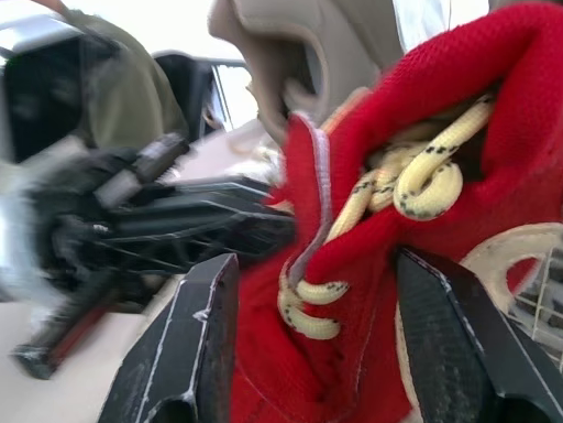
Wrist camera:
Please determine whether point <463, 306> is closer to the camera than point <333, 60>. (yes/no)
yes
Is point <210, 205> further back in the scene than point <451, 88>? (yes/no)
yes
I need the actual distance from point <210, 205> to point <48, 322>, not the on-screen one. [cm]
6.9
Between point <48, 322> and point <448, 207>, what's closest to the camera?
point <448, 207>
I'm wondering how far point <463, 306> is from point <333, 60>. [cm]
16.5
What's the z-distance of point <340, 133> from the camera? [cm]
9.7
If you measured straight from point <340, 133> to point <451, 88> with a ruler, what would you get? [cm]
2.5
